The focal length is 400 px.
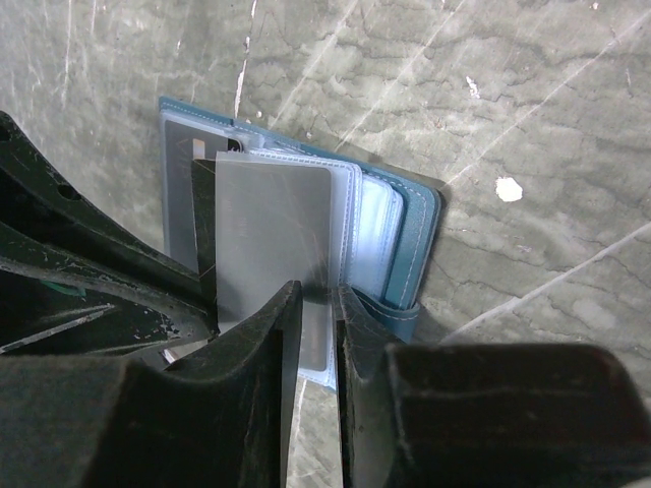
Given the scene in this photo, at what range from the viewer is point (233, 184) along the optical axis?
14.7 cm

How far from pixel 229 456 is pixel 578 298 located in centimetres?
9.6

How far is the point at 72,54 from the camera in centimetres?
26.8

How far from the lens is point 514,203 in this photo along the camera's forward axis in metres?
0.111

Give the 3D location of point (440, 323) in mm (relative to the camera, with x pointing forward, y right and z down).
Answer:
(137, 37, 28)

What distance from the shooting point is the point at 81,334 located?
6.35 inches

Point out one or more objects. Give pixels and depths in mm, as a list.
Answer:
- silvery-grey card (275, 230): 149 mm
- card holder (426, 219): 124 mm

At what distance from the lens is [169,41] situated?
0.194m

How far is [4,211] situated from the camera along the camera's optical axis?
0.147 meters

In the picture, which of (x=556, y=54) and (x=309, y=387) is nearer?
(x=556, y=54)

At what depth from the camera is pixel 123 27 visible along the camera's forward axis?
0.217m

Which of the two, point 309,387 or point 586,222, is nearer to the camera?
point 586,222

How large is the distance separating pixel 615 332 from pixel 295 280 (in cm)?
10.2

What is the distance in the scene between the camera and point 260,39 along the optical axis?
0.509 ft

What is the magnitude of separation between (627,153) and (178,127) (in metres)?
0.174

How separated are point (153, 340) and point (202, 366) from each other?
10.2cm

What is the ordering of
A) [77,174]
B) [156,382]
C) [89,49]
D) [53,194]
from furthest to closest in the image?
[77,174] > [89,49] > [53,194] > [156,382]

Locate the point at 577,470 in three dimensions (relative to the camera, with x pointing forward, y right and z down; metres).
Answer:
(0.028, 0.017, 0.016)
